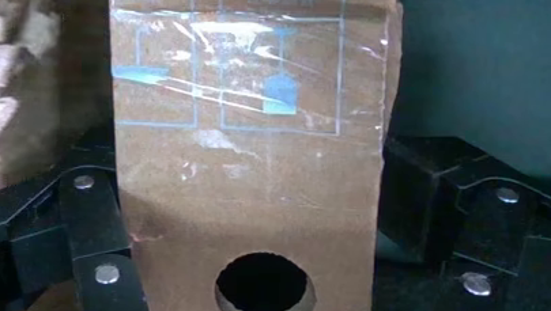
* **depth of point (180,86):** 11.6 centimeters
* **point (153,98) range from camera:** 11.7 centimeters
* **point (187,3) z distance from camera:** 11.0 centimeters
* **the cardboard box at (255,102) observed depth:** 11.8 centimeters
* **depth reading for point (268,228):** 12.7 centimeters
